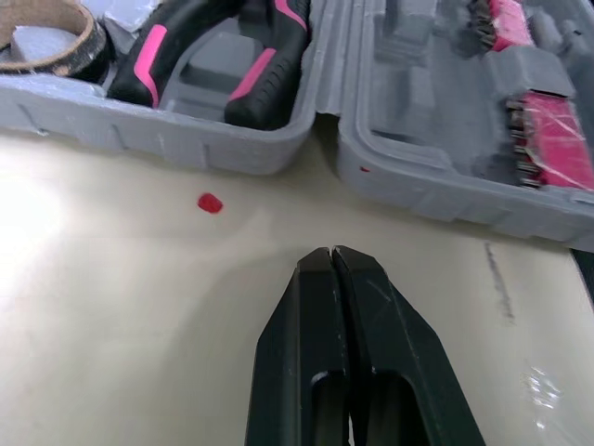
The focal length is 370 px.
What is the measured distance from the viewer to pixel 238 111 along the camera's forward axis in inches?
3.92

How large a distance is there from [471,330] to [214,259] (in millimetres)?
75

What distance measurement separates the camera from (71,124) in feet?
0.321

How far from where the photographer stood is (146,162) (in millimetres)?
113

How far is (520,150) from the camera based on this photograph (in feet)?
0.403

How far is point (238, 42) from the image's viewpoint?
0.136m

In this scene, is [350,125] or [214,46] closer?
[350,125]

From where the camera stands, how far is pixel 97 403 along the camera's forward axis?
0.079 metres

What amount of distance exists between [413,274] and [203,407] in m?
0.066

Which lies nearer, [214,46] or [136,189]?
[136,189]

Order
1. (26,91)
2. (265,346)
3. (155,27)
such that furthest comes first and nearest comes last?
(155,27), (26,91), (265,346)

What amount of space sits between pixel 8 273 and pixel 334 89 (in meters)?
0.102

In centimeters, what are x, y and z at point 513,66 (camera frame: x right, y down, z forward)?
(8.4, -6.1, 14.0)

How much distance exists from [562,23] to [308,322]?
0.654 ft

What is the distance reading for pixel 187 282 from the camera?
0.096 m

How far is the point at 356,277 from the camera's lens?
74 mm

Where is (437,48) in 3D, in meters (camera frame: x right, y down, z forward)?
(0.061, -0.078, 0.160)

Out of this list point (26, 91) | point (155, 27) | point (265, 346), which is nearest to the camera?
point (265, 346)

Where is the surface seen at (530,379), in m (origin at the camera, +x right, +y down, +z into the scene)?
(0.063, 0.043, 0.098)

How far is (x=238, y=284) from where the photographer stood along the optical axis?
9.7cm

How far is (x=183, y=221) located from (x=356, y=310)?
6.1 centimetres

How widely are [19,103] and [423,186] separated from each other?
0.359 feet

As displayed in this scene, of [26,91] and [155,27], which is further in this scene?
[155,27]
